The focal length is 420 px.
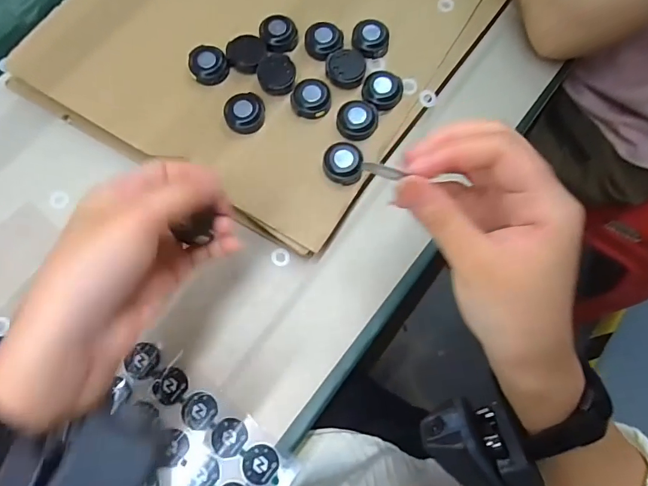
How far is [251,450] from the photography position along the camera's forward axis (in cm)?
28.6

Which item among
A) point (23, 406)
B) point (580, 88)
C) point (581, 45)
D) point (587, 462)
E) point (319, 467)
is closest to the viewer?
point (23, 406)

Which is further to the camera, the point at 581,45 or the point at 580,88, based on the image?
the point at 580,88

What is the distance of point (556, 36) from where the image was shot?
1.088 feet

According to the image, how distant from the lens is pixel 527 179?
0.163m

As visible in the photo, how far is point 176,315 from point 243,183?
10.8cm

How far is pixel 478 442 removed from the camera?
0.683 ft

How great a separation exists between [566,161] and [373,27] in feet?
1.020

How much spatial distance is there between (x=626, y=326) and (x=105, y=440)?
2183 millimetres

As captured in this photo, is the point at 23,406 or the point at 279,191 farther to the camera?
the point at 279,191

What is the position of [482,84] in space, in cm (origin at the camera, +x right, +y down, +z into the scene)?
(13.5, -13.5, 35.8)

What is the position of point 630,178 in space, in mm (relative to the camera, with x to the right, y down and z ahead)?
(348, -74, 478)

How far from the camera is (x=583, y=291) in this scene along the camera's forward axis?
0.944 metres

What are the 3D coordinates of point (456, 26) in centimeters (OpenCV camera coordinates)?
(11.1, -18.0, 35.1)

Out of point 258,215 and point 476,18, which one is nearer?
point 258,215

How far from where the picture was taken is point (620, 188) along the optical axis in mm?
490

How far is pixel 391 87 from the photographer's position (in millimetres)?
321

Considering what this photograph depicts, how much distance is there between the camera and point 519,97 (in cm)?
35.9

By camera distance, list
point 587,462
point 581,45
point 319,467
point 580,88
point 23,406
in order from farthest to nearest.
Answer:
1. point 580,88
2. point 319,467
3. point 581,45
4. point 587,462
5. point 23,406

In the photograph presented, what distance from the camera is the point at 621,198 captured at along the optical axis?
1.642 ft

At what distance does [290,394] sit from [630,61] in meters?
0.430

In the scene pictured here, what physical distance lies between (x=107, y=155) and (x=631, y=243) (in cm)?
71.3

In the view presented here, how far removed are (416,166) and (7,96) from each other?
362 millimetres
